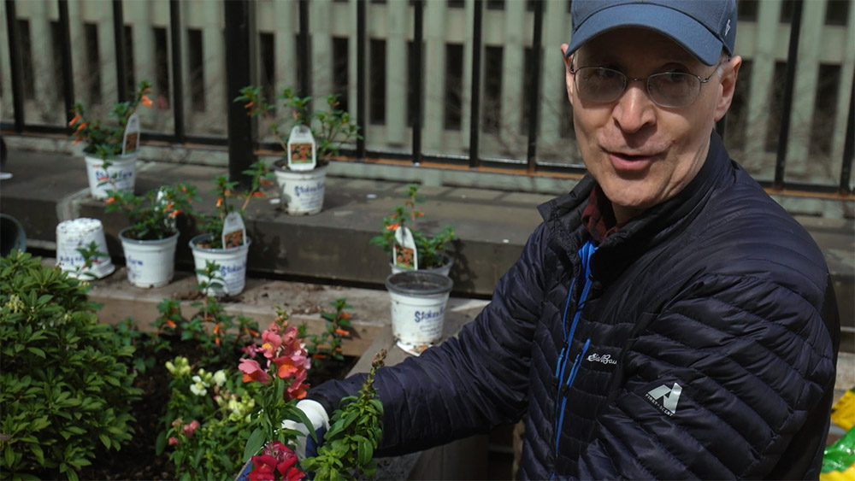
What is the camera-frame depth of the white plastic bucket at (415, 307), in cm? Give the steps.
Edges: (419, 269), (419, 354)
True size across the view ≈ 31.1 cm
Apparent size = 354 - 269 = 85 px
Focal length ≈ 900 px
Depth = focal length × true size / apparent size = 900 × 31.1 / 85 = 329.3 cm
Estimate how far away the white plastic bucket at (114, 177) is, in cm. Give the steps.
Edges: (87, 174), (136, 174)
True size across the view ≈ 23.4 cm
Apparent size = 136 - 87 = 49 px
Depth = focal length × true size / apparent size = 900 × 23.4 / 49 = 429.8 cm
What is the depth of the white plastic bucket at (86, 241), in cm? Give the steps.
Edges: (85, 217), (85, 280)
True size across the view ≈ 27.7 cm
Apparent size = 280 - 217 = 63 px
Depth = focal length × true size / apparent size = 900 × 27.7 / 63 = 395.7 cm
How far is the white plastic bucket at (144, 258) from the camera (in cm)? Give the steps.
Edges: (117, 235), (179, 235)
True size across the view ≈ 26.4 cm
Apparent size = 179 - 117 = 62 px
Depth = focal length × true size / apparent size = 900 × 26.4 / 62 = 383.2 cm
